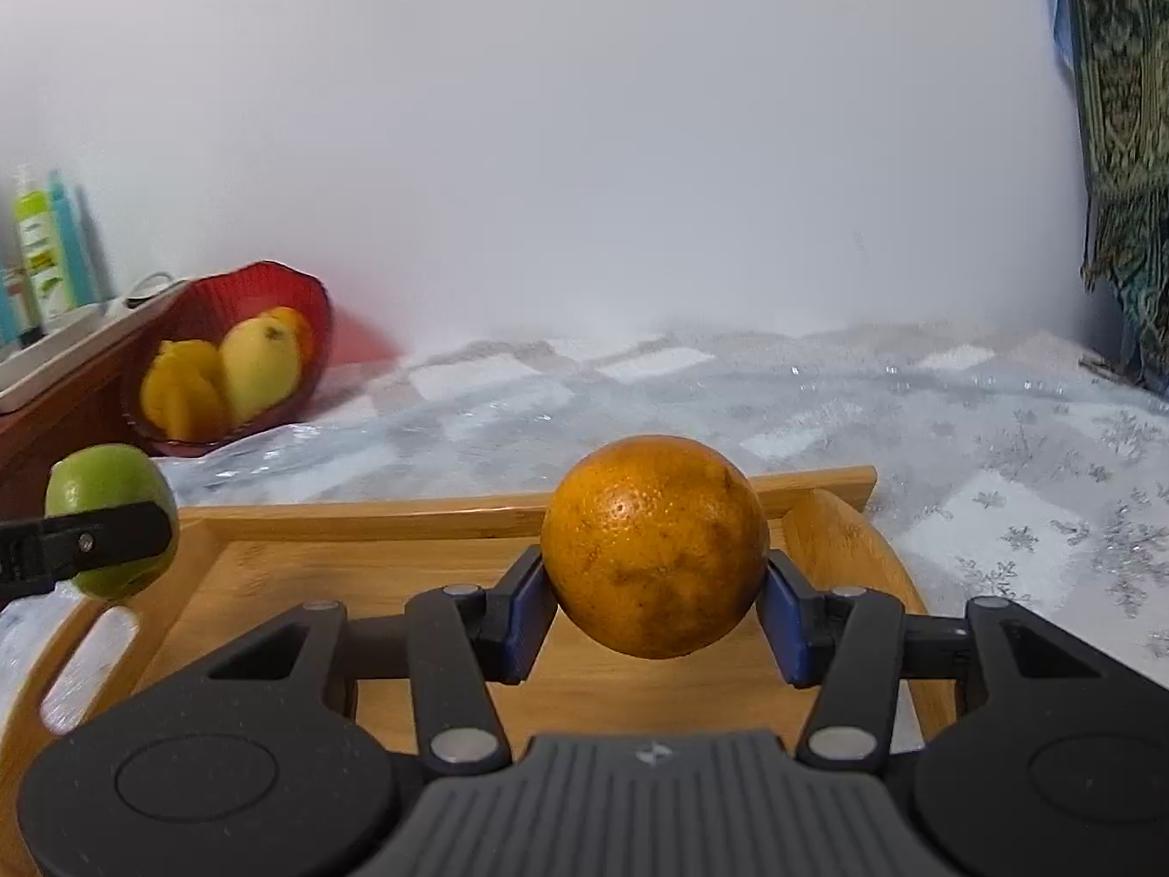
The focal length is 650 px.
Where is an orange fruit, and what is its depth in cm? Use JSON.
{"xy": [656, 537], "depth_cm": 11.8}
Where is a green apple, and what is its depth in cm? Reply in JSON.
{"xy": [130, 486], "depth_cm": 17.3}
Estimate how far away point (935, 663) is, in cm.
8.6
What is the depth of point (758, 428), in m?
0.376
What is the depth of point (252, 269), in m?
0.547
